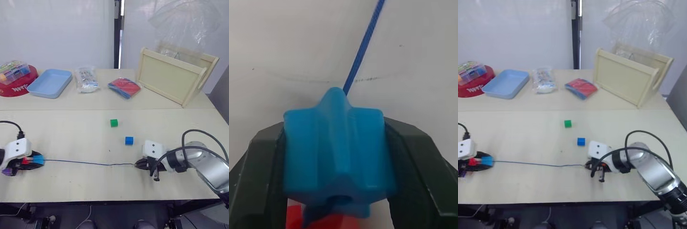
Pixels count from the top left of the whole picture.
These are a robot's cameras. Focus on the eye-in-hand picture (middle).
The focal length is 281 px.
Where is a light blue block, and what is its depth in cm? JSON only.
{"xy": [337, 152], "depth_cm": 7.2}
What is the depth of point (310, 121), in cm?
8.4
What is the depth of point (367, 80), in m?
0.117
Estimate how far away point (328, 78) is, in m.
0.120
